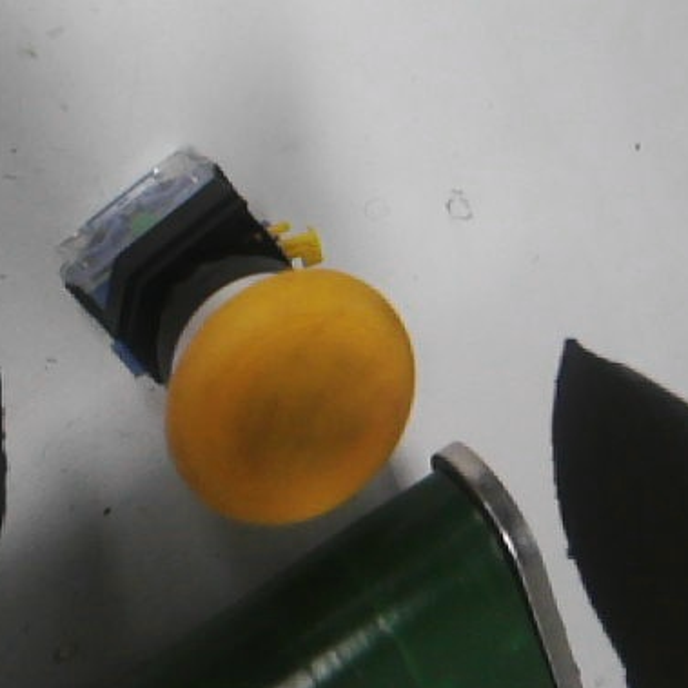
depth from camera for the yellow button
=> Approximately 12.4 centimetres.
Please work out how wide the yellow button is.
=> Approximately 3.8 centimetres.
